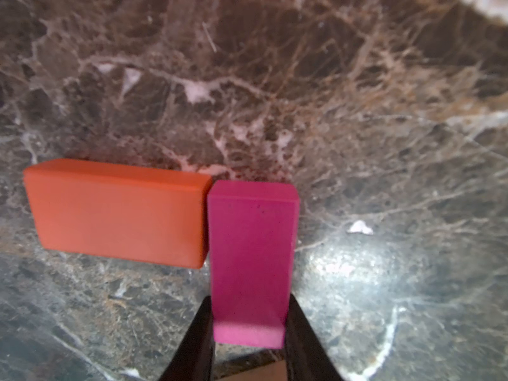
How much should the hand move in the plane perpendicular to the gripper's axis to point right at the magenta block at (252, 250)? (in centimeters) Move 0.1cm to the right and 3.8cm up to align with the magenta block at (252, 250).
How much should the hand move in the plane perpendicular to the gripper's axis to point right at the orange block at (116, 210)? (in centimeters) Move 4.4cm to the left and 4.9cm up to align with the orange block at (116, 210).
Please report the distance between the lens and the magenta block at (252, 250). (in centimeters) 7.1cm, roughly.
